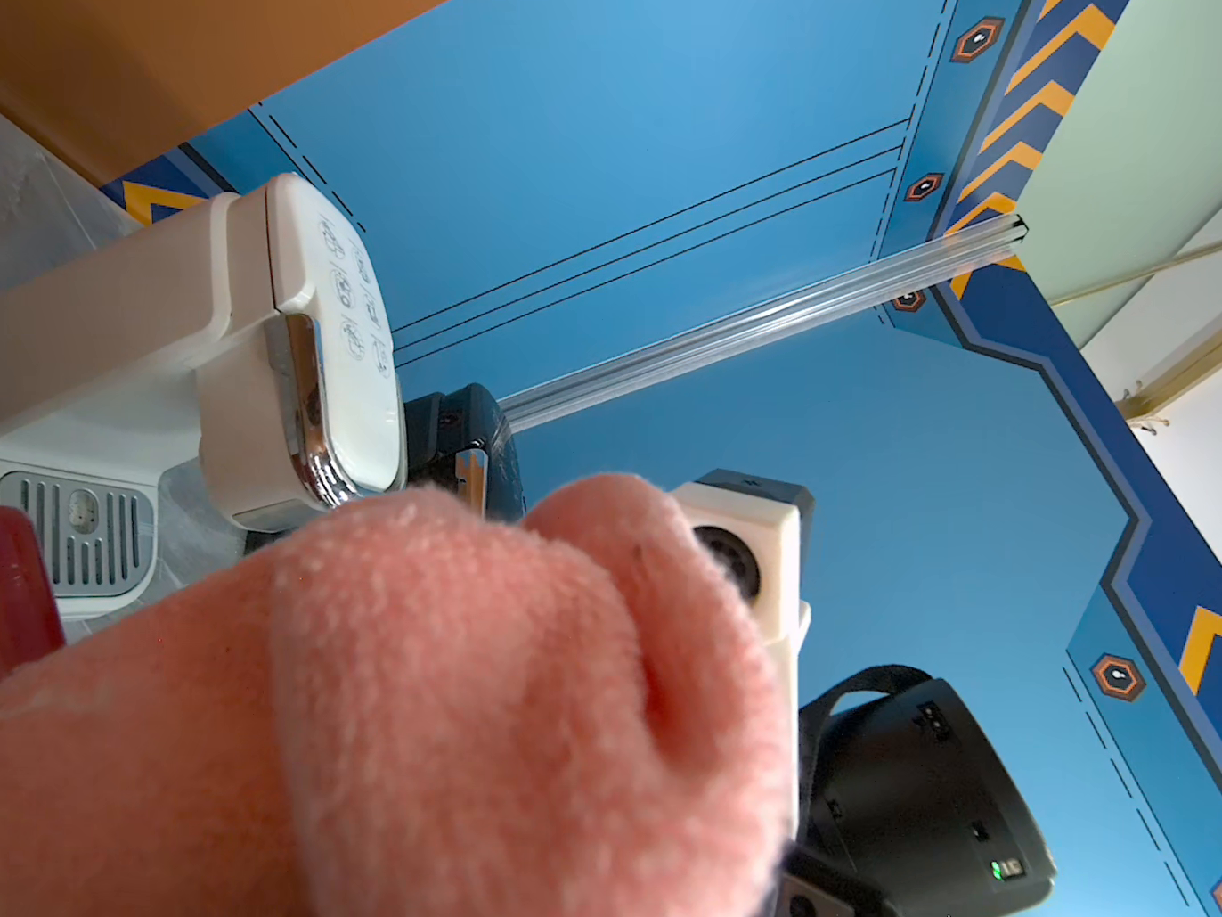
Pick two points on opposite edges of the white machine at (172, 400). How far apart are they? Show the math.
True size ≈ 16.7 cm
Opposite edges: (106, 247), (220, 510)
Size in pixels = √((220 − 106)² + (510 − 247)²) = 287 px
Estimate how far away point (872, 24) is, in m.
0.56
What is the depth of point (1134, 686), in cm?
67.9
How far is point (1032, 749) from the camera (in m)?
0.68
